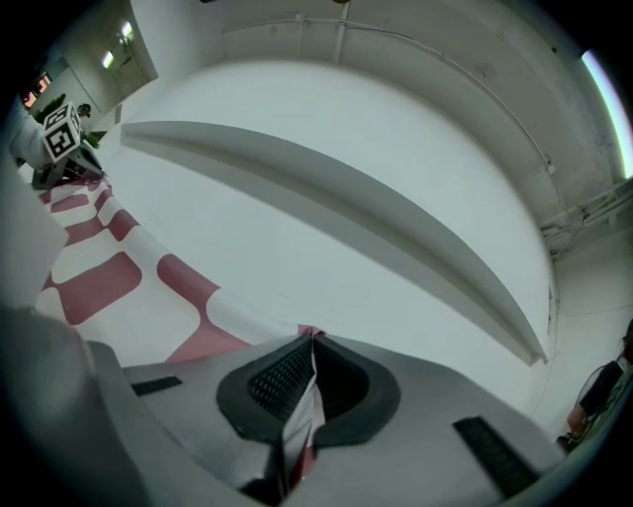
<question>What is the distance between the surface at x=300, y=209 and the surface at x=392, y=237, measured point to point in mm?</question>
<answer>Approx. 349 millimetres</answer>
<question>I need to know if the surface at x=354, y=144 is closer than 700 millimetres to the camera.</question>
<answer>Yes</answer>
<question>Tell me if the surface at x=319, y=134 is nearer to the camera than 950 millimetres.</question>
<answer>Yes</answer>
<question>Is it the surface at x=371, y=340 or the surface at x=392, y=237 that's farther from the camera?</question>
<answer>The surface at x=392, y=237</answer>
